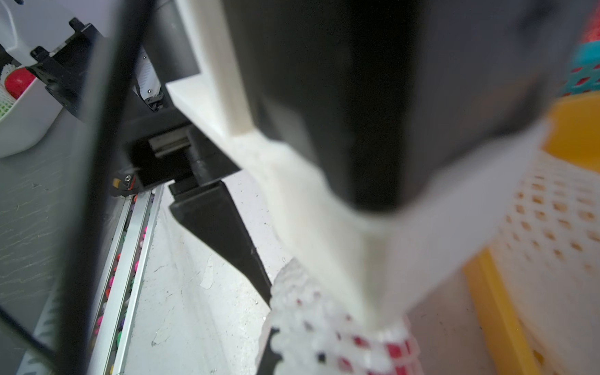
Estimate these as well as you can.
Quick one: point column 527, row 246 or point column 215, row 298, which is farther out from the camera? point column 215, row 298
